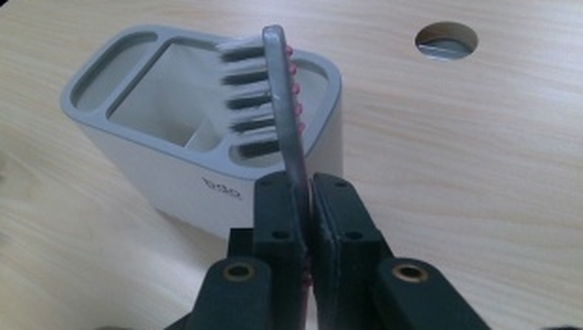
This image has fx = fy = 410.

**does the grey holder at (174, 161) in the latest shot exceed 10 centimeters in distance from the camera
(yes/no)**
yes

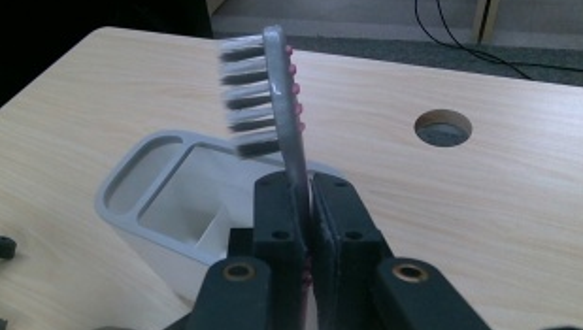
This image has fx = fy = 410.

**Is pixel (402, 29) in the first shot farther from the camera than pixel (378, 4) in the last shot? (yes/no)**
no

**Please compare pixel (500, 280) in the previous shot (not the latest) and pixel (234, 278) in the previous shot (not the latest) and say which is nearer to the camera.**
pixel (234, 278) in the previous shot (not the latest)

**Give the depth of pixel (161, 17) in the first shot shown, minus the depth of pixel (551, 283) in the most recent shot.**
16.8 centimeters

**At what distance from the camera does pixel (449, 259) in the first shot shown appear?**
25.4 centimeters

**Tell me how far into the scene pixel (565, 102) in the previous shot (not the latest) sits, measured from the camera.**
30.7 centimeters

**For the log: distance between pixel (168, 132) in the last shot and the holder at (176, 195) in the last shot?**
4.3 centimeters

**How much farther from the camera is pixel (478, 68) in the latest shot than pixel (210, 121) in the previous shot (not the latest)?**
106.6 centimeters

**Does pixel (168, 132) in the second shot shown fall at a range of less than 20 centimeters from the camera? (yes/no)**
no

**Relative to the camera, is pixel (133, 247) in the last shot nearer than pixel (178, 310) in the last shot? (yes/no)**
yes

